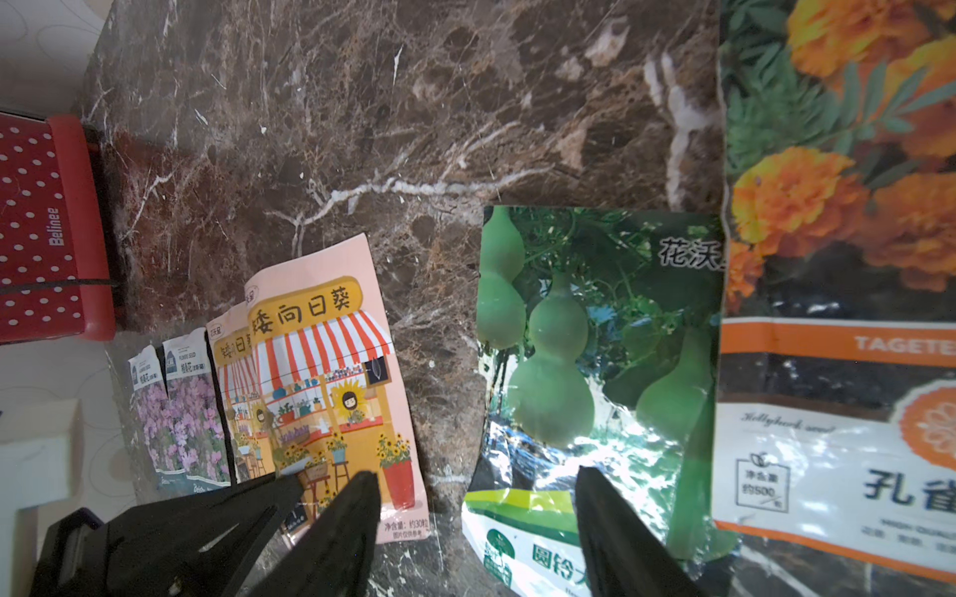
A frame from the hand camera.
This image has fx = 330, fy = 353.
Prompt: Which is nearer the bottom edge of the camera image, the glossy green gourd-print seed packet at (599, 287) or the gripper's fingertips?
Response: the gripper's fingertips

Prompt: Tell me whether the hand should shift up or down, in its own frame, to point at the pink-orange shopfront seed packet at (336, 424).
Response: down

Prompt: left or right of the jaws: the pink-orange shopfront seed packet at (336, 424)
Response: left

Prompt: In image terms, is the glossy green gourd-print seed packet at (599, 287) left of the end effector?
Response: no

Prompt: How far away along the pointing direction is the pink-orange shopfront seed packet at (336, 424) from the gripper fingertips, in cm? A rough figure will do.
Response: approximately 10 cm

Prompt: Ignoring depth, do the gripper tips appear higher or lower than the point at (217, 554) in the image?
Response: higher

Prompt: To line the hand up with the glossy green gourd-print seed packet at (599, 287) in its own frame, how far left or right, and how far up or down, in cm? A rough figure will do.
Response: 5 cm right, 3 cm up

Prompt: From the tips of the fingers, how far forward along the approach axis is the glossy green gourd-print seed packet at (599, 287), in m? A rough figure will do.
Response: approximately 0.06 m

